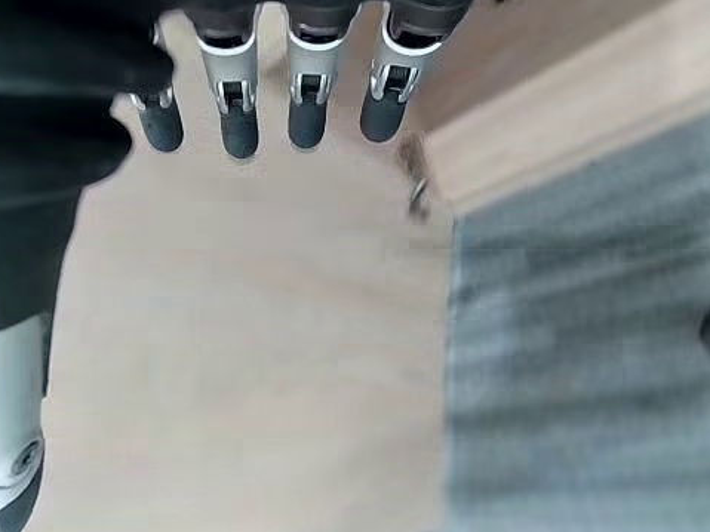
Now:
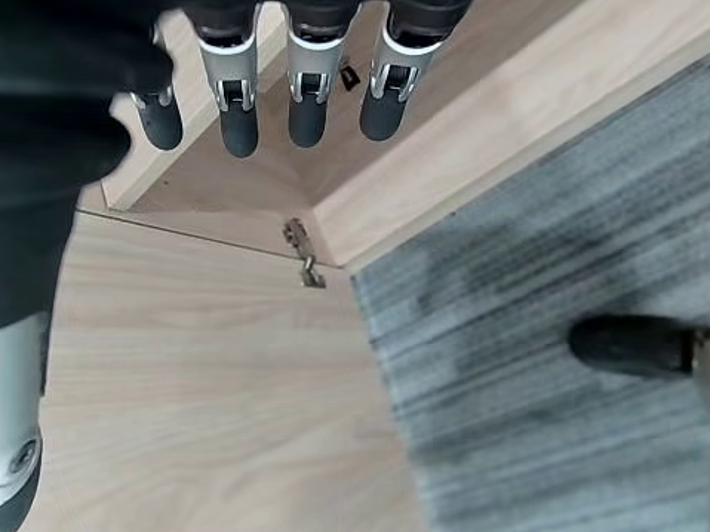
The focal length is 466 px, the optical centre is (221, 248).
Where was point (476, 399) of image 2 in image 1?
[570, 370]
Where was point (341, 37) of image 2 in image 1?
on the gripper
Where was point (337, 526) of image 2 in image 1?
[395, 452]
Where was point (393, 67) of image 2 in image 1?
on the gripper
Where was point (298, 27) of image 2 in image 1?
on the gripper
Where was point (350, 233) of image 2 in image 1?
[464, 169]
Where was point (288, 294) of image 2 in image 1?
[392, 205]
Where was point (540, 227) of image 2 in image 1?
[699, 192]
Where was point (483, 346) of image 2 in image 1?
[594, 314]
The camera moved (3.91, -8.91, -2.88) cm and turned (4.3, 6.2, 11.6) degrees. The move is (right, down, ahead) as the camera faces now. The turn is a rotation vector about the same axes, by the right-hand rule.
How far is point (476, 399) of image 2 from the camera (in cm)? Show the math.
In image 1: (570, 370)
Lens distortion: small
Without the rotation = (570, 370) rotated by (-4.3, -6.2, -11.6) degrees = (521, 333)
Shift in y = 333 - 399 = -66 px
Pixels from centre = 333 - 248 = 85 px
Depth = (focal length * move down - pixels from centre * move ahead) / shift = (466 * (-8.91) - 85 * (-2.88)) / (-66) = (-4152.06 - (-244.8)) / (-66) = -3907.26 / (-66) = 59.2 cm
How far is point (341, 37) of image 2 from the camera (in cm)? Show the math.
In image 1: it moves with the camera, so can't triangulate
Depth by eye: about 12.4 cm
